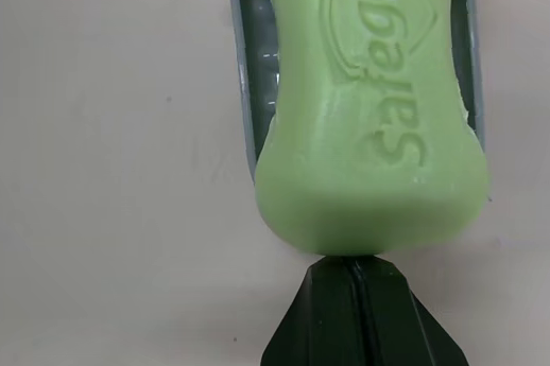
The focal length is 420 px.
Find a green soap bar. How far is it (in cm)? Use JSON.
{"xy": [372, 164], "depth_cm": 7.4}
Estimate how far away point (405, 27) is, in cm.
7.6
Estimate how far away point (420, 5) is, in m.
0.078
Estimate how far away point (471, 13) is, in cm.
10.0
